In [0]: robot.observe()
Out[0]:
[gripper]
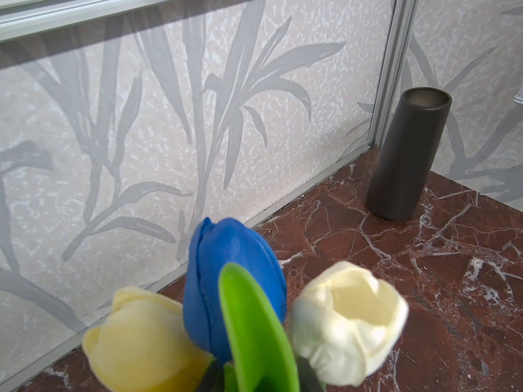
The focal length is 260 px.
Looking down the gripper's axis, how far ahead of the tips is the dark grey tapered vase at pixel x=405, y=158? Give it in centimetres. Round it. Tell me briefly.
37 centimeters in the pointing direction.
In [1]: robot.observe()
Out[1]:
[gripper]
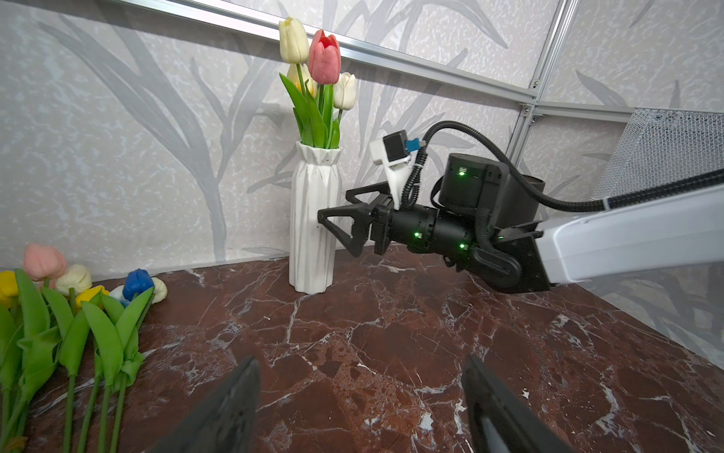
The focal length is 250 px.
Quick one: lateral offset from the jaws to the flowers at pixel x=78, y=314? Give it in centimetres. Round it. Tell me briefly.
35 centimeters to the left.
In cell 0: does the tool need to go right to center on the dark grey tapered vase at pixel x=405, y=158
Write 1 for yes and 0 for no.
1
